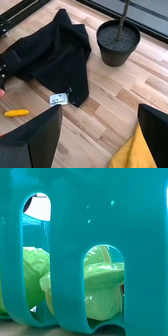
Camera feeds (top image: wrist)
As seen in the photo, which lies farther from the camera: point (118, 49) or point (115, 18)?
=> Point (115, 18).
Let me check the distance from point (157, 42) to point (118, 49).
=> About 0.205m.
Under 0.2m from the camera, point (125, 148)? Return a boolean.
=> False
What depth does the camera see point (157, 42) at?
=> About 0.523m.
